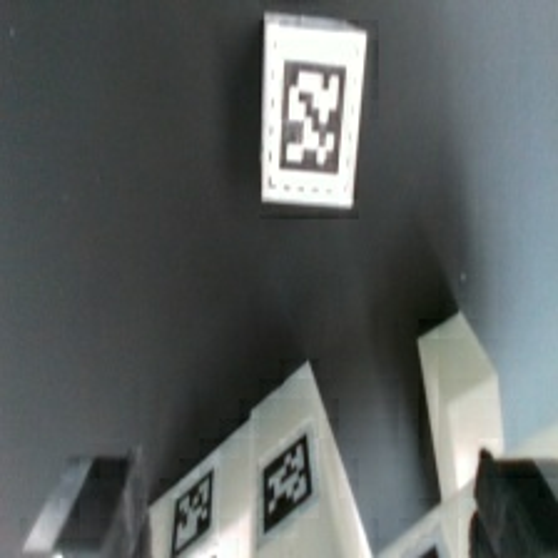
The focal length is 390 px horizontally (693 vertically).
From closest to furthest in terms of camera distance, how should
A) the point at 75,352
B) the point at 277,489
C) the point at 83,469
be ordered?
the point at 83,469 → the point at 277,489 → the point at 75,352

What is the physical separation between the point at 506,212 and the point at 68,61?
0.18 meters

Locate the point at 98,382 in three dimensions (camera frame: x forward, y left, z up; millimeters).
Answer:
(176, 82, -27)

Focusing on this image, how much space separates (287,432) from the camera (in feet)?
0.54

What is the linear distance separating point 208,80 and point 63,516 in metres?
0.11

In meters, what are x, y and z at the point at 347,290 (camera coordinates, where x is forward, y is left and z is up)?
(0.175, -0.029, -0.004)

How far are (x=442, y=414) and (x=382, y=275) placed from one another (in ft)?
0.13

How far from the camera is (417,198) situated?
0.17 metres

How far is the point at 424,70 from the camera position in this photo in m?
0.16

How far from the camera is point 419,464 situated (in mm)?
200

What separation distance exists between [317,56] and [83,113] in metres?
0.09

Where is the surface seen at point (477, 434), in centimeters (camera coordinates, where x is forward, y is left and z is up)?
(15.8, -7.8, -3.6)

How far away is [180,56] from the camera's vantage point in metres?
0.15

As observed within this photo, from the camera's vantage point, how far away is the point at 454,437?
15.8 centimetres

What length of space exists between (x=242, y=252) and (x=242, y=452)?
50 millimetres

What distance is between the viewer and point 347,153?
13.0 cm

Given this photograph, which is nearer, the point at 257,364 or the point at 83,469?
the point at 83,469

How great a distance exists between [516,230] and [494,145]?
0.03 metres

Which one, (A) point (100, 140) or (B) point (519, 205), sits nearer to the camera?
(A) point (100, 140)

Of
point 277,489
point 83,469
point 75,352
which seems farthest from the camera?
point 75,352

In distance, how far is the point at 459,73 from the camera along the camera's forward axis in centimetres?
15.8

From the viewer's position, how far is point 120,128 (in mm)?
152

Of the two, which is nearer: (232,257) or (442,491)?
(232,257)
